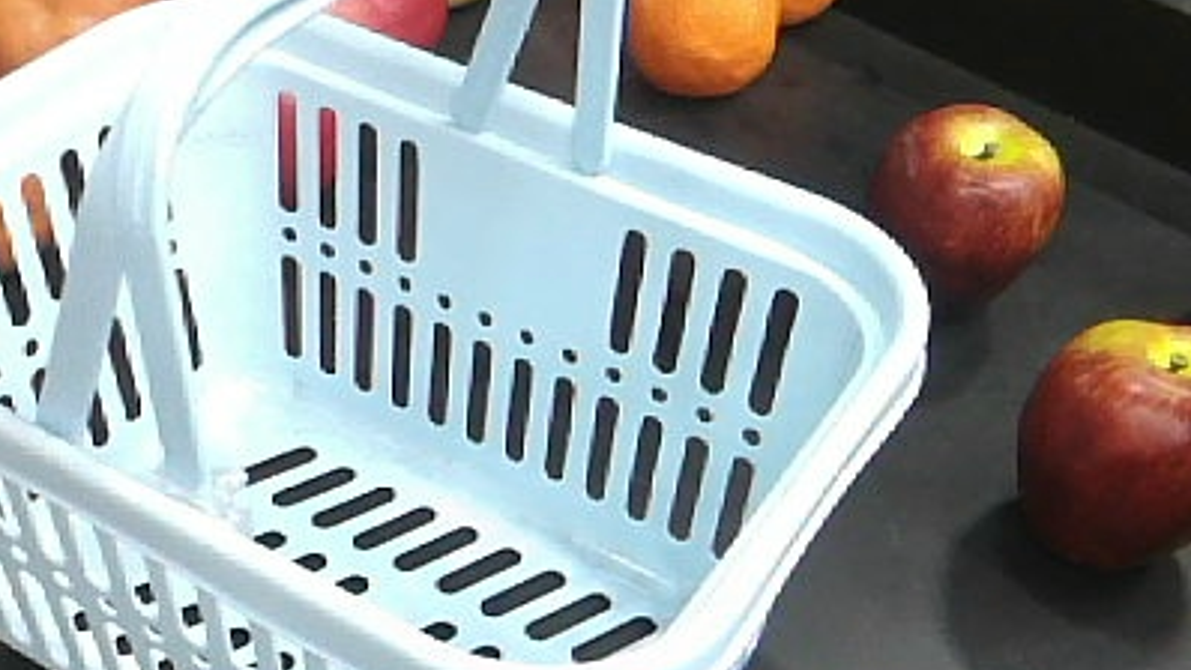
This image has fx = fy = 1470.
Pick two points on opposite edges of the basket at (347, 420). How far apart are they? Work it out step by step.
True span: about 25.3 cm
Endpoints: (20, 650), (716, 162)
Apparent span = sqrt((716 - 20)^2 + (650 - 162)^2) = 850 px
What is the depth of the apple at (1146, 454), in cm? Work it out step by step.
True span: about 8.0 cm
Endpoints: (1146, 321), (1146, 560)
Apparent span = 560 - 321 = 239 px
Depth = focal length * true span / apparent span = 1470 * 8.0 / 239 = 49.2 cm
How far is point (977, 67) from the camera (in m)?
0.761
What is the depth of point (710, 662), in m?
0.304
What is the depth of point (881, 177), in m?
0.595
